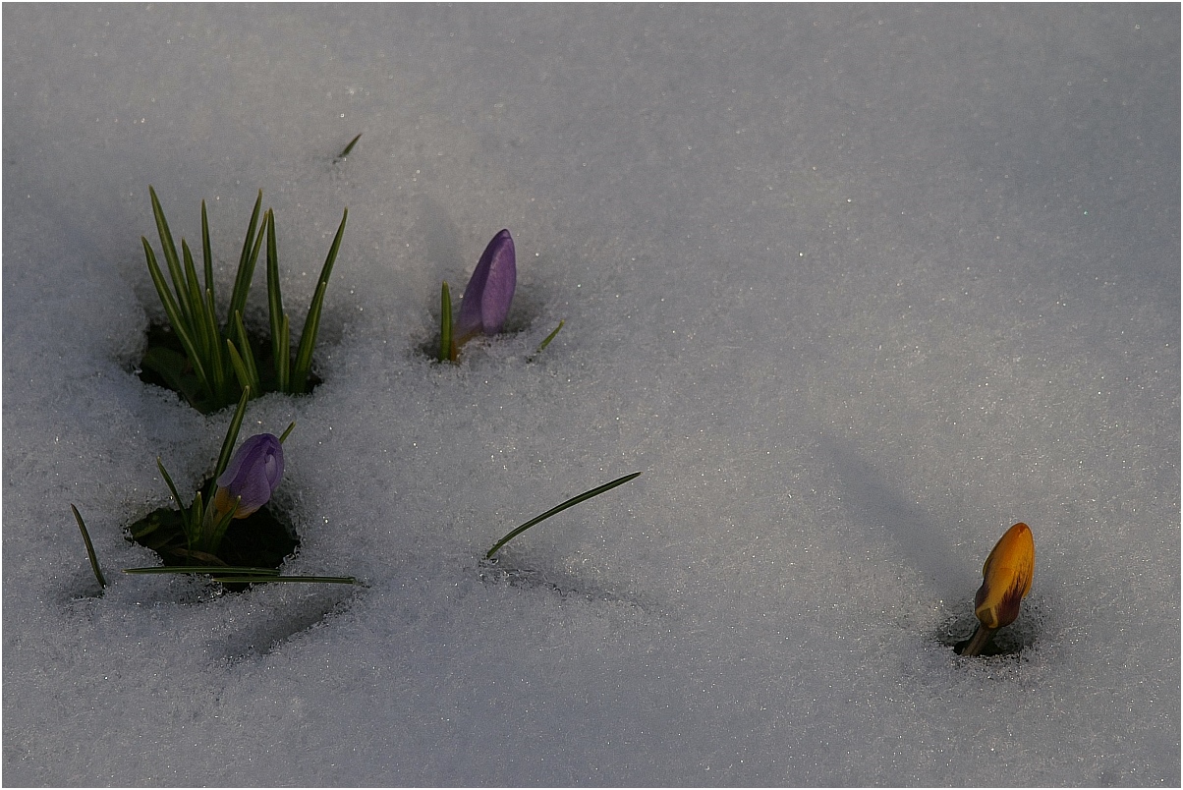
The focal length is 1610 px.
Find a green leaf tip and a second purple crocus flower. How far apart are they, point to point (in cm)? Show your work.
Green leaf tip: at (558, 511), depth ≈ 45.0 cm
Second purple crocus flower: at (487, 292), depth ≈ 47.1 cm
Difference in the image plane ≈ 6.6 cm
Depth difference = 47.1 - 45.0 = 2.1 cm
Total distance = √(difference in the image plane² + depth difference²) = √(6.6² + 2.1²) = 6.9 cm
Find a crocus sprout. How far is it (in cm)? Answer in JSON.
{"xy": [1002, 586], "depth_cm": 42.5}
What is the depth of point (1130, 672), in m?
0.444
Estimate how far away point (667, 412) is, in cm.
47.8
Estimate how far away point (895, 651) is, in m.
0.447
